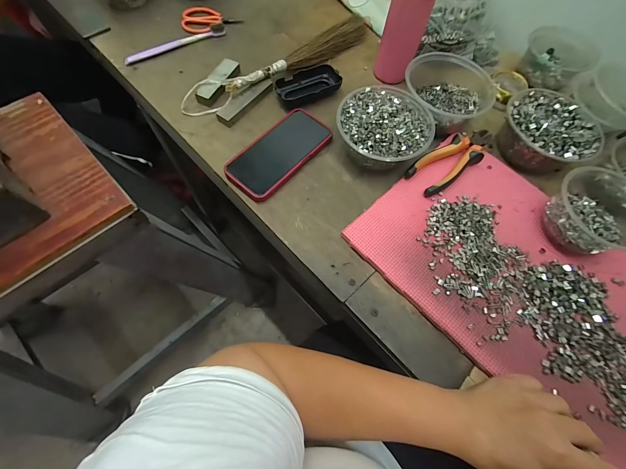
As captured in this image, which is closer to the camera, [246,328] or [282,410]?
[282,410]

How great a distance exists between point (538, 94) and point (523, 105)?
0.120ft

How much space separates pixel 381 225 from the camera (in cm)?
38.6

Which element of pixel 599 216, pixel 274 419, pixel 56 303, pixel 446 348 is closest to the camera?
pixel 274 419

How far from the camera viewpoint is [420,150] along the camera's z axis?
38.9cm

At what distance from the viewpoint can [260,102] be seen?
1.572 feet

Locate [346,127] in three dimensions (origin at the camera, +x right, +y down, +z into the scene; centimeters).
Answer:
(4.6, -14.5, 39.4)

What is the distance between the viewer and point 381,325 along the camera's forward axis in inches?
13.78

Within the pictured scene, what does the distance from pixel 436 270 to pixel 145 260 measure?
493 mm

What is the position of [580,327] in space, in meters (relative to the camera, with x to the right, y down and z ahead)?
(0.320, 0.112, 0.346)

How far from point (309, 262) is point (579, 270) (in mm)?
355

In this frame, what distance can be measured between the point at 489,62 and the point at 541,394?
1.854 ft

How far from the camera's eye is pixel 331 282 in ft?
1.204

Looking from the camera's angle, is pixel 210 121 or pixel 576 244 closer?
pixel 576 244

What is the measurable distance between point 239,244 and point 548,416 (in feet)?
3.219

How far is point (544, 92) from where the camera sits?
0.447 m

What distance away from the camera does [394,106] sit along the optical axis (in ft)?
1.306

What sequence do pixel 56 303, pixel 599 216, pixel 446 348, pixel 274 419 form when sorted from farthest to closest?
1. pixel 56 303
2. pixel 599 216
3. pixel 446 348
4. pixel 274 419

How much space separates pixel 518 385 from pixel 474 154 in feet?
0.964

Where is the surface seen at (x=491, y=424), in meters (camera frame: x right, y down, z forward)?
(0.155, 0.165, 0.251)

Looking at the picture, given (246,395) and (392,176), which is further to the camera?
(392,176)

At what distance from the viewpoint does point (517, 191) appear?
1.375ft

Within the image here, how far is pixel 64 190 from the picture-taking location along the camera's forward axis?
0.434 meters
